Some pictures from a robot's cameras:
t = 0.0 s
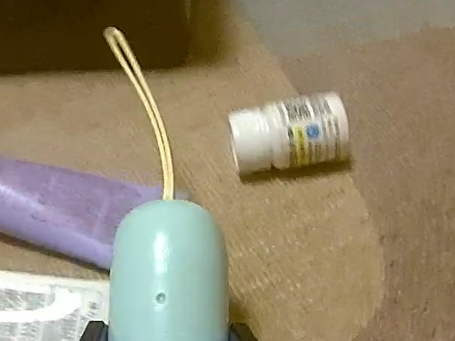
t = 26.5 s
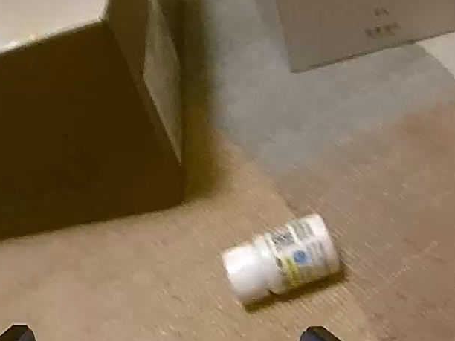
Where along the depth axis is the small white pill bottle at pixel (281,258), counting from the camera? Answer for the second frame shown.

~23.3cm.

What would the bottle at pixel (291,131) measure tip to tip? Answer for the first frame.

~4.8cm.

